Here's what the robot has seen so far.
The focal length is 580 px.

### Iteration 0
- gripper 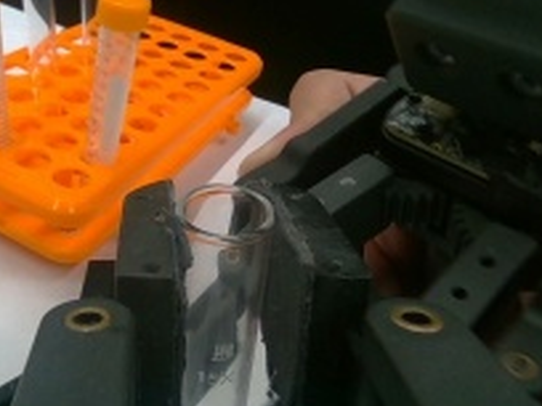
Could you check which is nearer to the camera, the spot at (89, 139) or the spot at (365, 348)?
spot at (365, 348)

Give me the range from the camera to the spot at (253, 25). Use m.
1.075


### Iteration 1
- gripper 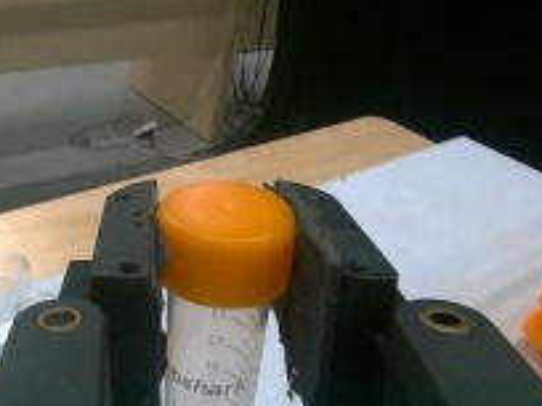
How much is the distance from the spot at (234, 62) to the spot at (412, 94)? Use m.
0.691

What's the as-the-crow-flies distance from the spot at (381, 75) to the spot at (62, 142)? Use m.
1.037

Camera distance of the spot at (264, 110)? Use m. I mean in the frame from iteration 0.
0.462

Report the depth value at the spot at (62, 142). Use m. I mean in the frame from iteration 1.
1.863

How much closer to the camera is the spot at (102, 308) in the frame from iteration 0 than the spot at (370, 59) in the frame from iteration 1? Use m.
1.414

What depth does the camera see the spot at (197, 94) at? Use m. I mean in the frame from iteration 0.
0.351

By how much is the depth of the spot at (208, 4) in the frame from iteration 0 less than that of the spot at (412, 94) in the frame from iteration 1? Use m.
0.326

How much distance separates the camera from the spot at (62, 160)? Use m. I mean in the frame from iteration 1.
1.756

